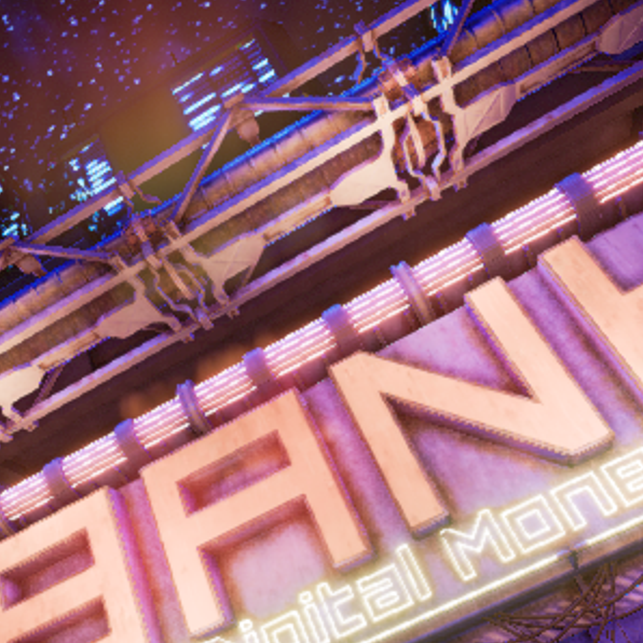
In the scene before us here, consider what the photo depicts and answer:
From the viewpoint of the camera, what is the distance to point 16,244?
42.1 ft

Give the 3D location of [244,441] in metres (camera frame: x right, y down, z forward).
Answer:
(-1.41, 2.20, 12.22)

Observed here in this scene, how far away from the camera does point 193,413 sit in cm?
1389

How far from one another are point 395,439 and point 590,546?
128 inches

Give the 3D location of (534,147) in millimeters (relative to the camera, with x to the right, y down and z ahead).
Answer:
(4848, -3891, 17586)

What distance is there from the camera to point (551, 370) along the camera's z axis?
448 inches

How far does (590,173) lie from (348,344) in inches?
215

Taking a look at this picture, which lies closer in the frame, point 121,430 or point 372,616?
point 372,616

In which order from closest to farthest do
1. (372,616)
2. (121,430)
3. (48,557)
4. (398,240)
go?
(372,616) → (48,557) → (121,430) → (398,240)

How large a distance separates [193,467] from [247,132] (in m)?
6.31

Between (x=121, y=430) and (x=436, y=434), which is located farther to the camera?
(x=121, y=430)

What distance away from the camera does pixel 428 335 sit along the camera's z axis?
13041mm

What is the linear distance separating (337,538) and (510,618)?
296 cm

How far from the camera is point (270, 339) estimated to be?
19313mm

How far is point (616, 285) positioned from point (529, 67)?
4.22 meters

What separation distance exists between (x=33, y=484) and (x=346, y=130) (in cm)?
955

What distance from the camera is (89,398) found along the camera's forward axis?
17.7m

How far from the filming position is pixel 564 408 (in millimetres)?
10999

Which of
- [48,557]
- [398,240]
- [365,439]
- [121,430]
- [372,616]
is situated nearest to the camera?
[372,616]

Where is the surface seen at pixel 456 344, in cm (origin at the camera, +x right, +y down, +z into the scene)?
(236, 49, 1279)

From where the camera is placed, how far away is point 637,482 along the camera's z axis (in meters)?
10.8

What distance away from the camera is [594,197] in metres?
13.8
